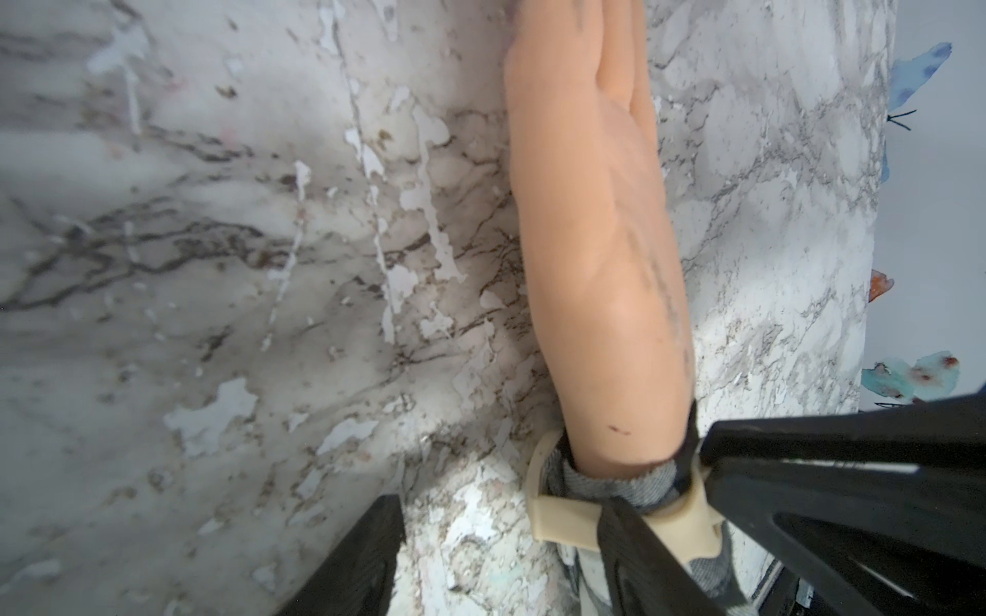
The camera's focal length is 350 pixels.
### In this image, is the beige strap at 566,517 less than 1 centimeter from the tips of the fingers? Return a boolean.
False

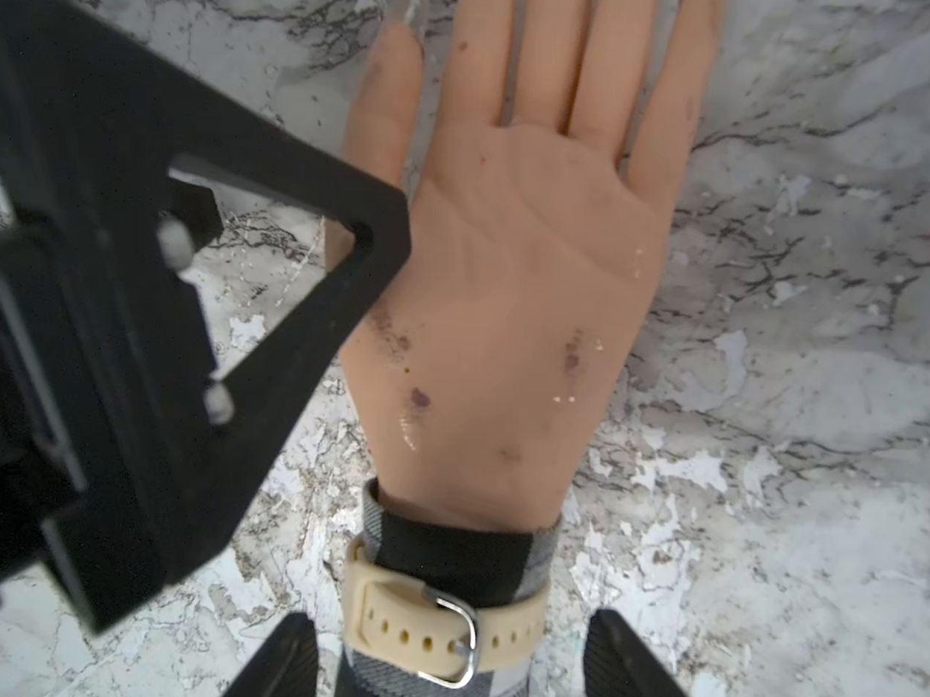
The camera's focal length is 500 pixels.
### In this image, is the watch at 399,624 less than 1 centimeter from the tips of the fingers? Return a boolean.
False

